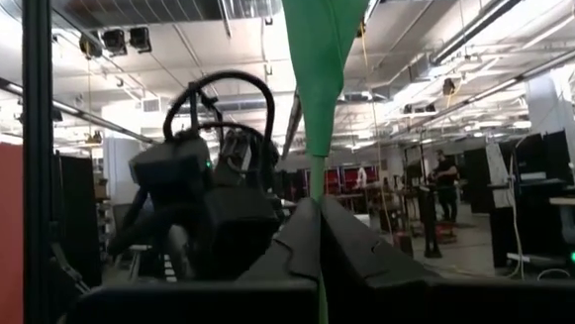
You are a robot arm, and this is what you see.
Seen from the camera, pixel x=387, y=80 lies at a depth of 4.99 m.
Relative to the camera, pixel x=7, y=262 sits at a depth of 2.39 m.
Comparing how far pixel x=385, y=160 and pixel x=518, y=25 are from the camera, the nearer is pixel x=518, y=25.
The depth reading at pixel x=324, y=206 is 0.09 m.
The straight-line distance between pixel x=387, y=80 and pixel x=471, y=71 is 1.13 m.
